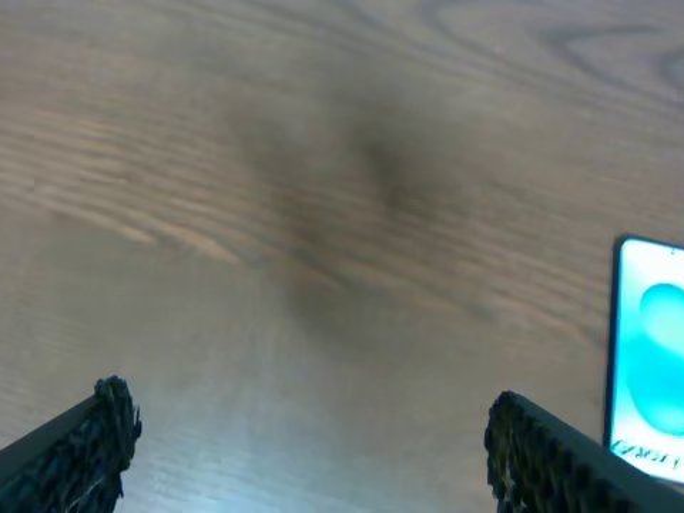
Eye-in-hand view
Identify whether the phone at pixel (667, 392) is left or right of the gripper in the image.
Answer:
right
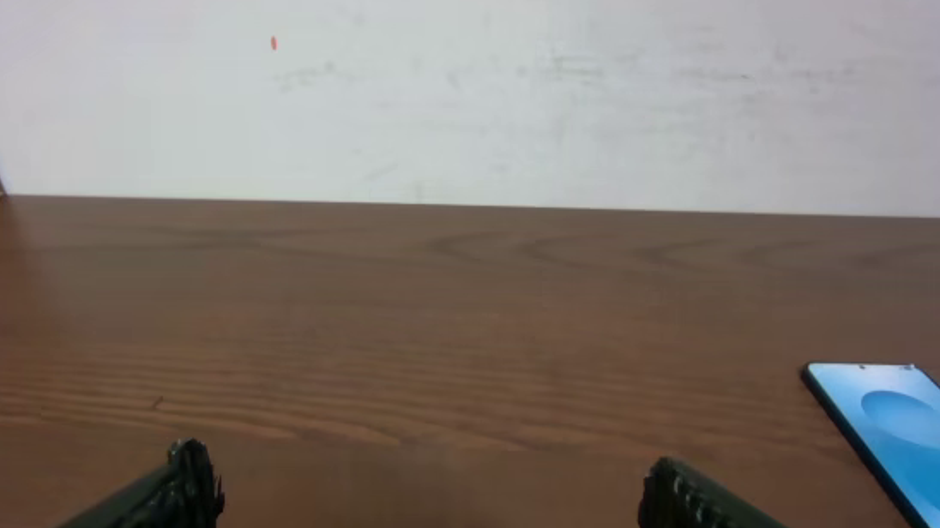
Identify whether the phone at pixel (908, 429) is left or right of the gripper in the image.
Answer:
right
